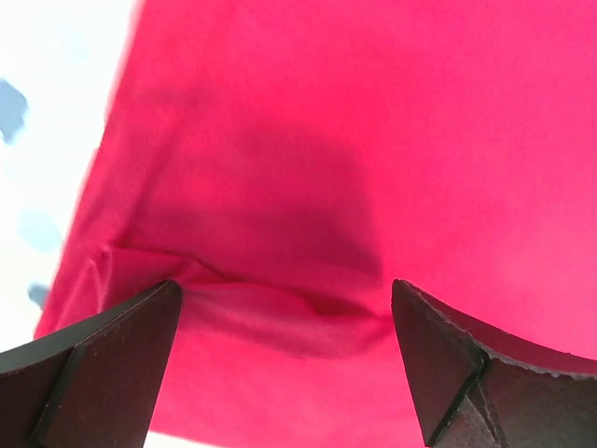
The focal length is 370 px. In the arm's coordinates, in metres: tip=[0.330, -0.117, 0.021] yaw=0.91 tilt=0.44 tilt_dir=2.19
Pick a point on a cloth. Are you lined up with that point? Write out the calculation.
Cloth: at (303, 154)
Going straight down, the gripper lands at: (283, 282)
Gap right in the picture: about 0.009 m
Gap up in the picture: about 0.052 m
Picture right, in the arm's axes = (cos(yaw), sin(yaw)) = (cos(0.91), sin(0.91)) = (0.614, 0.790)
Picture up, in the arm's axes = (-sin(yaw), cos(yaw)) = (-0.790, 0.614)
Move = gap right * picture right + gap up * picture up = 0.009 * (0.614, 0.790) + 0.052 * (-0.790, 0.614) = (-0.036, 0.039) m
New position = tip + move = (0.330, -0.117) + (-0.036, 0.039) = (0.294, -0.078) m
Distance to move = sqrt((-0.036)^2 + 0.039^2) = 0.053 m
Lined up (within 0.02 m)? 0.053 >= 0.02, so no
